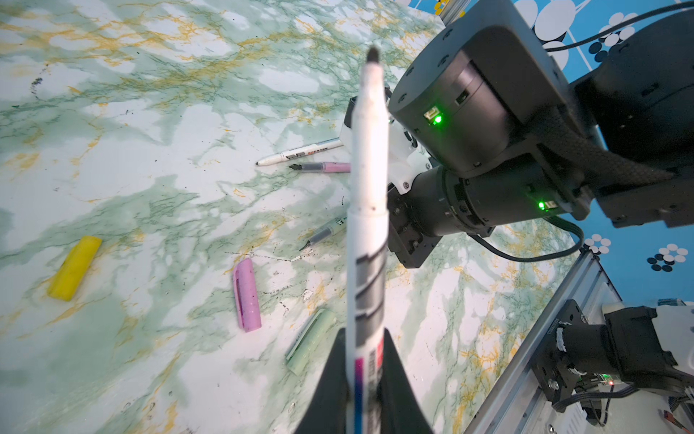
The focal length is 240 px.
depth of the surface at (204, 359): 189 millimetres
depth of the surface at (558, 388): 341 millimetres
depth of the surface at (134, 260): 191 millimetres
